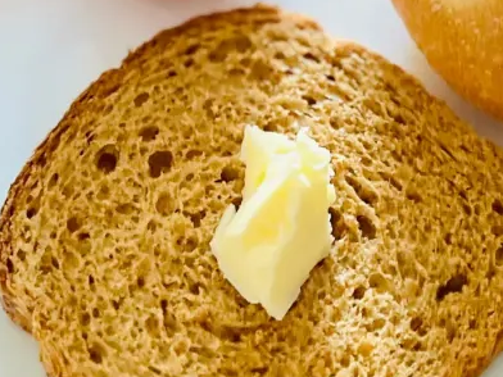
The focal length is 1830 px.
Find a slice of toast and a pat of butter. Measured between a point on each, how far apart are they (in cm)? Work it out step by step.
Slice of toast: at (349, 319), depth ~ 38.5 cm
Pat of butter: at (276, 219), depth ~ 37.8 cm
Difference across the image ~ 2.6 cm
Depth difference = 38.5 - 37.8 = 0.7 cm
Distance = sqrt(difference across the image**2 + depth difference**2) = sqrt(2.6**2 + 0.7**2) = 2.7 cm
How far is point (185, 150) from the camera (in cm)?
40.4
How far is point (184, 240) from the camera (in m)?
0.391
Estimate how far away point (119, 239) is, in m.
0.393
